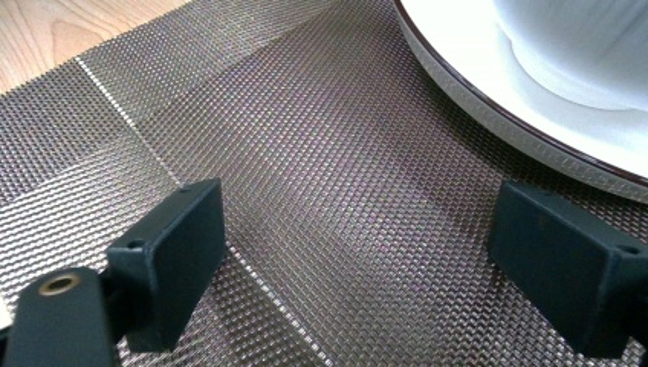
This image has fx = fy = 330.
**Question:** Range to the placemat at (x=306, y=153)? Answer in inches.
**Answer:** It's about 4.7 inches away.

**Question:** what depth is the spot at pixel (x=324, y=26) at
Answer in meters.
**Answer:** About 0.149 meters.

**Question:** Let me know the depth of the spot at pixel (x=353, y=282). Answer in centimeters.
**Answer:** Depth: 9.9 centimeters.

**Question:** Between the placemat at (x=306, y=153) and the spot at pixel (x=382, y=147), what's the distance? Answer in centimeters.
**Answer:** My estimate is 2.8 centimeters.

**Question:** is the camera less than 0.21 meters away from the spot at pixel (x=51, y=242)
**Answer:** yes

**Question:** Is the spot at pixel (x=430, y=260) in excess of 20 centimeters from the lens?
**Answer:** no

